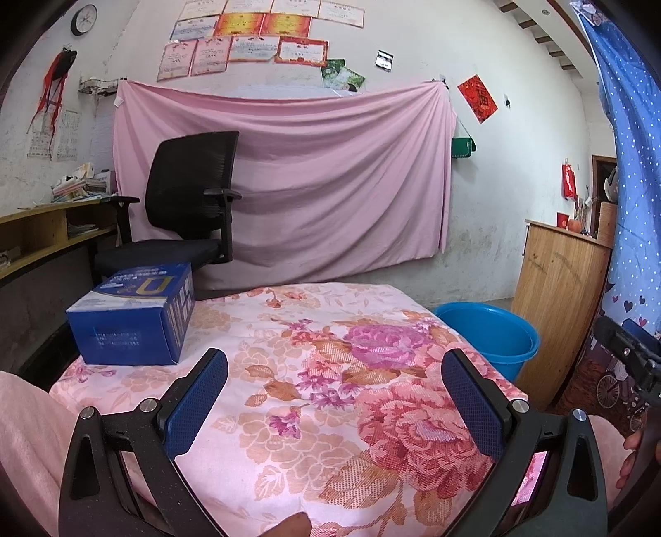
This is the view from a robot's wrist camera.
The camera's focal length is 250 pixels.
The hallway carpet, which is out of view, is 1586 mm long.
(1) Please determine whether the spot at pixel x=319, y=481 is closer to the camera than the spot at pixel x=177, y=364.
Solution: yes
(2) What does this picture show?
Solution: A room seen from a gripper camera, with a pink floral cloth over a flat surface, a blue box, a black office chair, a blue tub and a pink sheet hung on a wall with certificates above it.
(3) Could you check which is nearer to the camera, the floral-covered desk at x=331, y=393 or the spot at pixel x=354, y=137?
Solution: The floral-covered desk at x=331, y=393 is nearer the lens.
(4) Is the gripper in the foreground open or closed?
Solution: It is open.
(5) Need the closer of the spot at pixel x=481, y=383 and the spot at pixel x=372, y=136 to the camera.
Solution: The spot at pixel x=481, y=383, it seems.
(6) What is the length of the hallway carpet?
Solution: The hallway carpet is 1586 mm long.
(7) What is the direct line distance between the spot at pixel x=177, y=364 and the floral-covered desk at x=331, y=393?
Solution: They're about 17.9 cm apart.
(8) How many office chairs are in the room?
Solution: There is one office chair.
